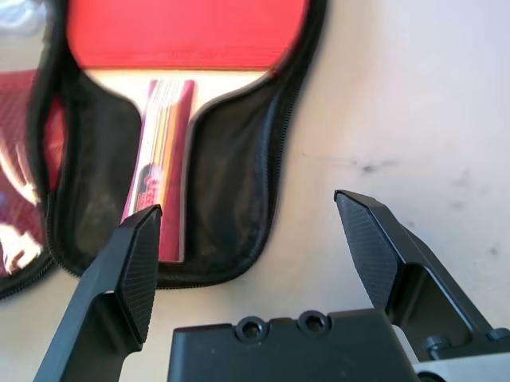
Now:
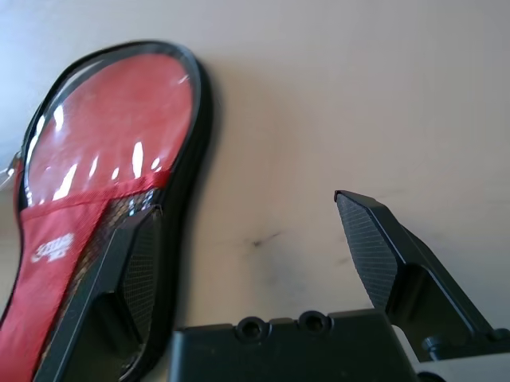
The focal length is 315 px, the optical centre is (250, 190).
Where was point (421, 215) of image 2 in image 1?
out of view
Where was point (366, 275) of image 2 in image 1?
on the gripper
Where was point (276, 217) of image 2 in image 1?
[391, 142]
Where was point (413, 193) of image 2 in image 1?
out of view
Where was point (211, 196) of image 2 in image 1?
[315, 100]
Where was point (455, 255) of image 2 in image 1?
out of view
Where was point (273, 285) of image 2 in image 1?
hidden
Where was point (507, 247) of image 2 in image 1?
out of view
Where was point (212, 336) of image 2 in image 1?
on the gripper
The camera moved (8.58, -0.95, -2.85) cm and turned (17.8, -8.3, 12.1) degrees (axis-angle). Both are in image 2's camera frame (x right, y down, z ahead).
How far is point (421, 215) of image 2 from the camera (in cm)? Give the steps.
Match in image 1: out of view, so can't triangulate
Depth by eye ≈ 16.3 cm
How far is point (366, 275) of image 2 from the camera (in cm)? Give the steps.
Match in image 1: it moves with the camera, so can't triangulate
Depth by eye ≈ 10.6 cm
